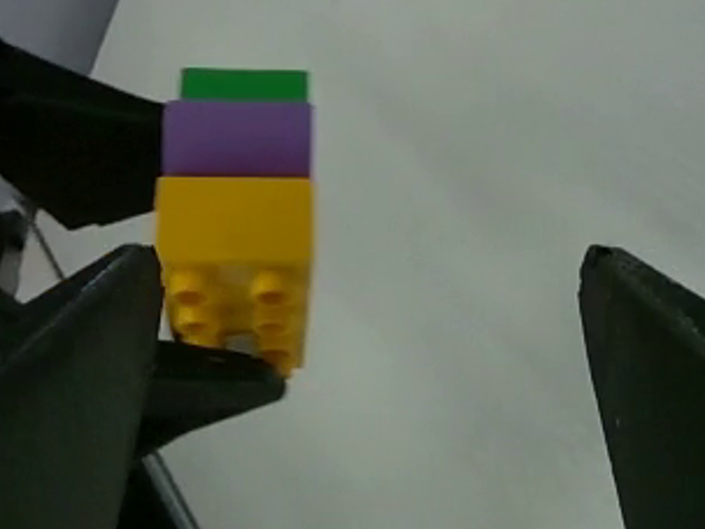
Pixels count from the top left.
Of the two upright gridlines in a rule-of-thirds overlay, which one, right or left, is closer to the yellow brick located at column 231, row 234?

left

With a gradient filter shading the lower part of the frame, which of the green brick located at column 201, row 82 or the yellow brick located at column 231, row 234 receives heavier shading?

the yellow brick

